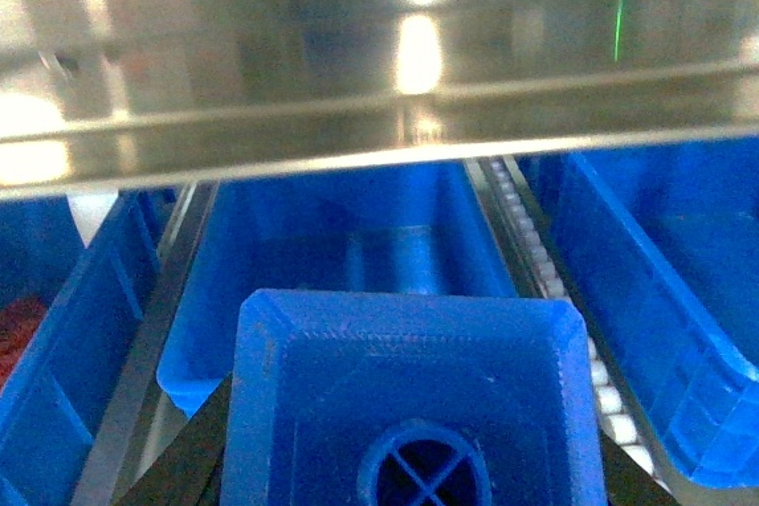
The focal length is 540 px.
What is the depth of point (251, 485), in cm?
6.2
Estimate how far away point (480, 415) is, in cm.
6.3
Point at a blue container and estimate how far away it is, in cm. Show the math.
Position in the image: (398, 420)
Endpoints: (229, 417), (594, 417)
Span in pixels = 594 − 229 = 365 px
True span ≈ 4.4 cm
Distance from the camera = focal length × true span ÷ span in pixels = 540 × 4.4 ÷ 365 = 6.5 cm
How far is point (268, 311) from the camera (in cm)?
6.6
